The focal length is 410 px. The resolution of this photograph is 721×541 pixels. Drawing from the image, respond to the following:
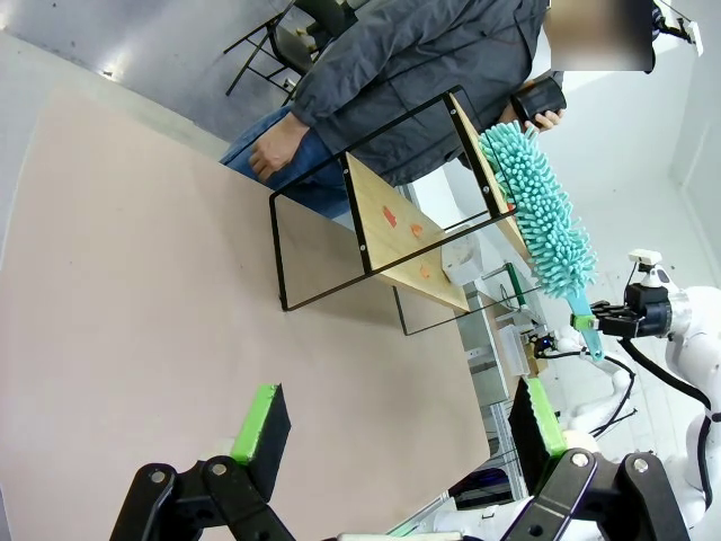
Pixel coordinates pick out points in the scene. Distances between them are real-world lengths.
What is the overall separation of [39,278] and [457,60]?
2.602 ft

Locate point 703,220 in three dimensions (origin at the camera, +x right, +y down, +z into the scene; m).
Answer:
(2.870, -0.470, 2.523)

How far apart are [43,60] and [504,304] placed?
8.936 feet

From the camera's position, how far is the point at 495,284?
226.6 cm

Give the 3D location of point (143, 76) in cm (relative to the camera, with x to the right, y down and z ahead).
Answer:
(-119.0, -110.0, 183.4)

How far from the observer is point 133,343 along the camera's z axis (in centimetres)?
37.3

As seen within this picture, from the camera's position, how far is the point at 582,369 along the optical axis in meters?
2.98

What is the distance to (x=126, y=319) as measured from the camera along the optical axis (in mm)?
378

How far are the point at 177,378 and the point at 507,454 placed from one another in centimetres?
191.0

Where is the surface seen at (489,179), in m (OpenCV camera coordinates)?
(0.154, -0.115, 0.461)

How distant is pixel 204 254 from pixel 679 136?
11.358ft

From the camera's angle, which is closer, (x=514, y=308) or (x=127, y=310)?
(x=127, y=310)

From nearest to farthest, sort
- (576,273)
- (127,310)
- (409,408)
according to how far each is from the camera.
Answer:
(127,310), (576,273), (409,408)

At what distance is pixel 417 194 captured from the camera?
1.43 meters

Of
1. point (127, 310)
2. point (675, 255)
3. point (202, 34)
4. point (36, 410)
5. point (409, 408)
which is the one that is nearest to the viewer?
point (36, 410)

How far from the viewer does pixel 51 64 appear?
1.28 m

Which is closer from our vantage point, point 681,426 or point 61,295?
point 61,295

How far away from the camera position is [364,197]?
23.20 inches

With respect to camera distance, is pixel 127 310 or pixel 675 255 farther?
pixel 675 255

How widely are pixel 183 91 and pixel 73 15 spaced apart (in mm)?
854

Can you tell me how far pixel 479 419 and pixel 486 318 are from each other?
0.92 meters

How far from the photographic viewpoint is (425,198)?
1.49 m

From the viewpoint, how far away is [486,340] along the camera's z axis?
2.00 metres
